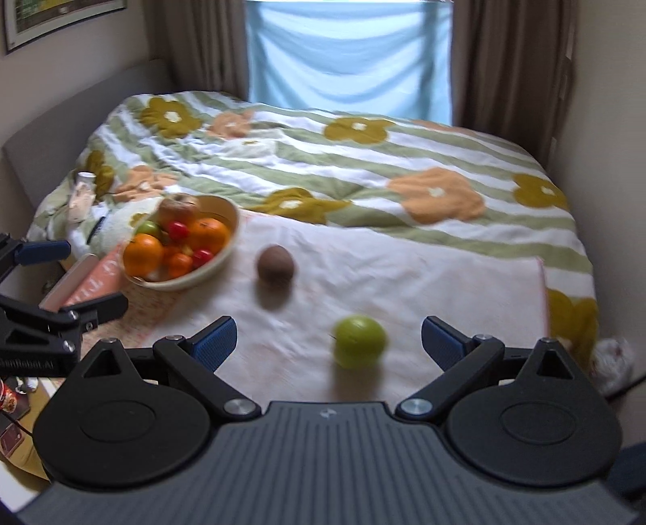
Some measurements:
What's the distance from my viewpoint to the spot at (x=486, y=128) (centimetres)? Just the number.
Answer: 121.4
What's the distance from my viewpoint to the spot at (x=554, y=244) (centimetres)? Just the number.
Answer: 58.8
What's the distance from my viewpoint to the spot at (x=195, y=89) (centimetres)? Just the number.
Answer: 146.8
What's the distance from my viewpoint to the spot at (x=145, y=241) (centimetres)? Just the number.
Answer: 34.1
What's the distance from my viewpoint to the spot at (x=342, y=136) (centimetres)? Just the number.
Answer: 106.7
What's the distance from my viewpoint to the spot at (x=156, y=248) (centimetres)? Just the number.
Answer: 34.8
